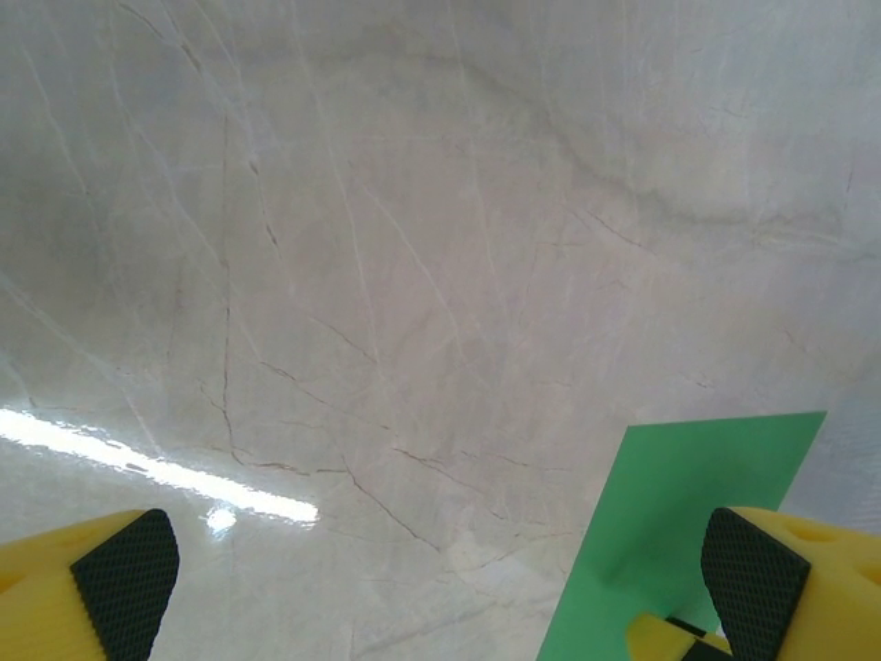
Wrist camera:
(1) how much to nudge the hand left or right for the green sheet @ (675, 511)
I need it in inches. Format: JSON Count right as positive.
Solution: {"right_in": 5.0}
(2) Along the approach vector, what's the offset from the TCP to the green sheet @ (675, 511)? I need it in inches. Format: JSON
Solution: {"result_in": 5.7}
